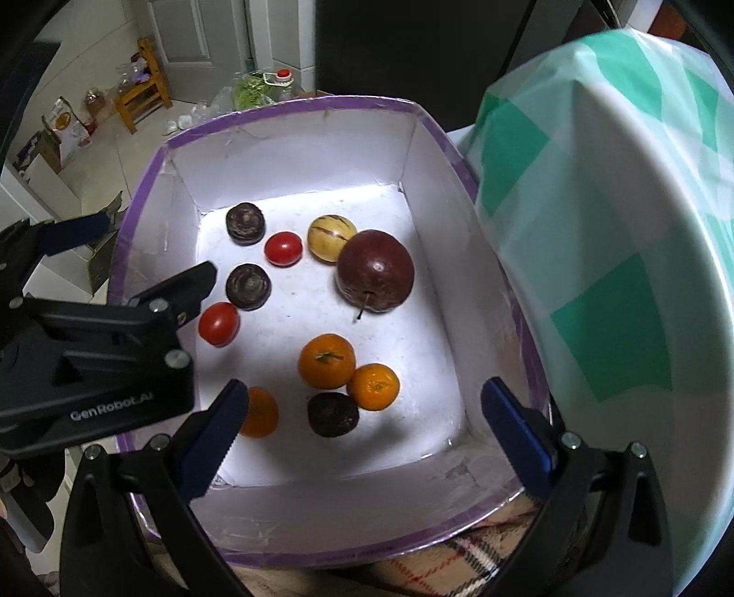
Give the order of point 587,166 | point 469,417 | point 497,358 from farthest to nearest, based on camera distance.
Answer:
point 469,417 > point 497,358 > point 587,166

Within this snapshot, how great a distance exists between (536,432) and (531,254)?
3.88 inches

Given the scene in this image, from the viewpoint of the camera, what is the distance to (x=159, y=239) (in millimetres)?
183

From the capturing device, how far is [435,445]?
0.23m

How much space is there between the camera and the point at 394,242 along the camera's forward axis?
0.753 ft

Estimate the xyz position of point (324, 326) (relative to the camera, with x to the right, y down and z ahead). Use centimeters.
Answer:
(-4.0, 2.2, 25.0)

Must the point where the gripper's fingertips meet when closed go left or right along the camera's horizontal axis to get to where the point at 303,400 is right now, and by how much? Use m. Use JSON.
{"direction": "left", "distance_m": 0.058}

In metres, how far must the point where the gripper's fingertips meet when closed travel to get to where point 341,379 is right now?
0.09

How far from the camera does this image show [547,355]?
0.454 feet

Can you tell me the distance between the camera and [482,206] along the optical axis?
159 millimetres

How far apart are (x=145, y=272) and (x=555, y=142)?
0.27m

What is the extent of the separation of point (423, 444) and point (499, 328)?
0.12 m

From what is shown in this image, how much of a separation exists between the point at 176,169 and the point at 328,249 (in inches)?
6.67

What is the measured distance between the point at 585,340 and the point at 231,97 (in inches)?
42.75

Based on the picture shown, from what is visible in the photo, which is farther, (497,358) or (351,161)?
(351,161)

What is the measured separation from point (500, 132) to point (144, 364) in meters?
0.19

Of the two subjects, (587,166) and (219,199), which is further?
(219,199)

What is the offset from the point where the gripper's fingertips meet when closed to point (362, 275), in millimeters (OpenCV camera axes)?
(-6, -57, 88)

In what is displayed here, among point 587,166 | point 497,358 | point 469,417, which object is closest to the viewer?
point 587,166

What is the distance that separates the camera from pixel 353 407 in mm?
214

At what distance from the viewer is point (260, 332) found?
9.50 inches

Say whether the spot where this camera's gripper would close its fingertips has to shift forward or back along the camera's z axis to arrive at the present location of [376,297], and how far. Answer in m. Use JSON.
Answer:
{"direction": "forward", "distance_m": 0.098}

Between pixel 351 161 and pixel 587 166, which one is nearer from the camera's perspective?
pixel 587 166

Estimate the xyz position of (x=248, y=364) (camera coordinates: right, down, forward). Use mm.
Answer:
(-107, 56, 232)

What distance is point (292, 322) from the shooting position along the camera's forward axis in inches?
9.76

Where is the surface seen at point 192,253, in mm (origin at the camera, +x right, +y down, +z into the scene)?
(-177, -49, 243)

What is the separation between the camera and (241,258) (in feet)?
0.85
